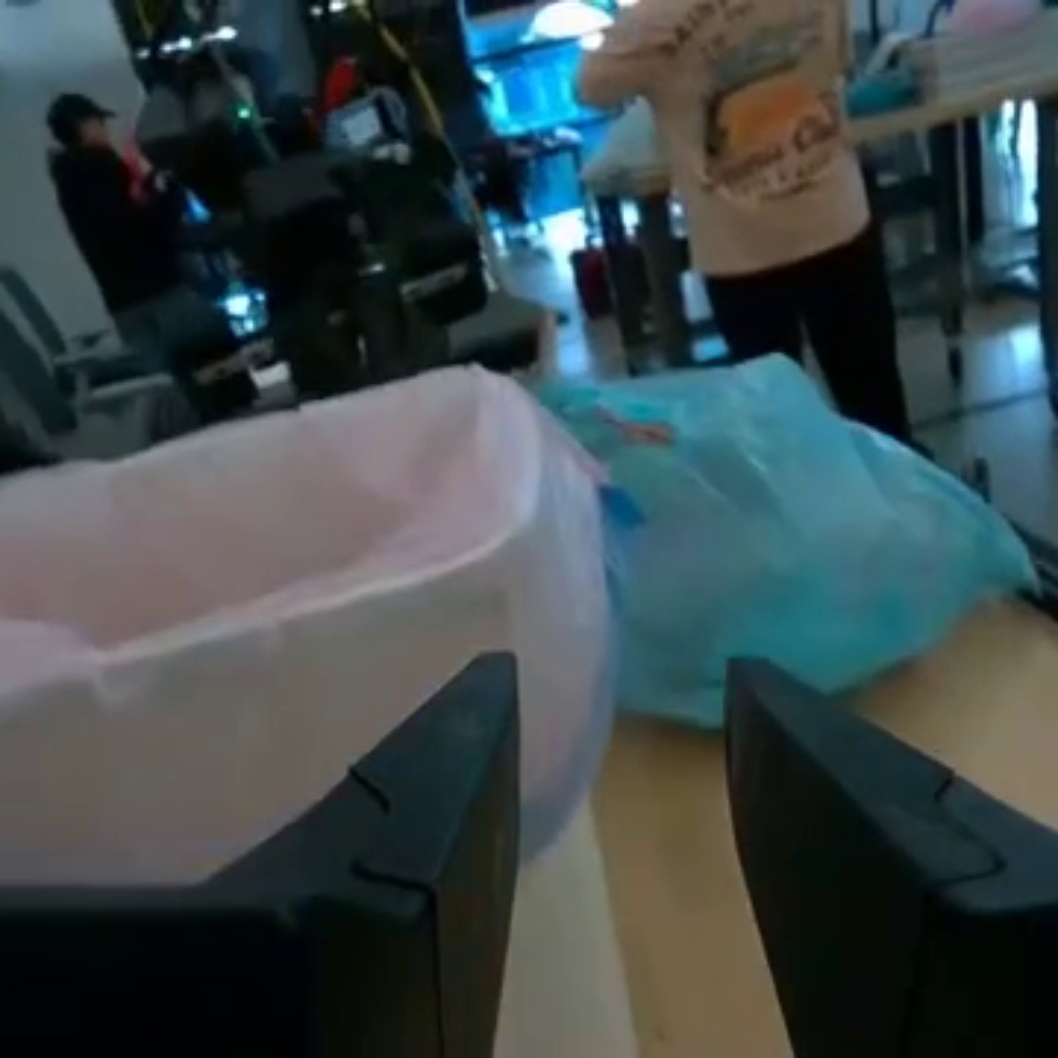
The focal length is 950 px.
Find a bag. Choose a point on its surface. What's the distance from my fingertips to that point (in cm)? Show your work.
Where the fingertips would meet: pixel (613, 690), depth ≈ 10.9 cm
Bag: pixel (815, 553), depth ≈ 59.1 cm
Forward = object depth - fingertip depth = 59.1 - 10.9 = 48.2 cm
Right of the fingertips ≈ 17.3 cm
Down from the fingertips ≈ -0.3 cm
Distance = √(forward² + right² + down²) = √(48.2² + 17.3² + (-0.3)²) = 51.2 cm
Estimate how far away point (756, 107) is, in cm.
162.2
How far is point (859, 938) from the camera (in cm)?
6.8
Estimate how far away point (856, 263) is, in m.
1.736
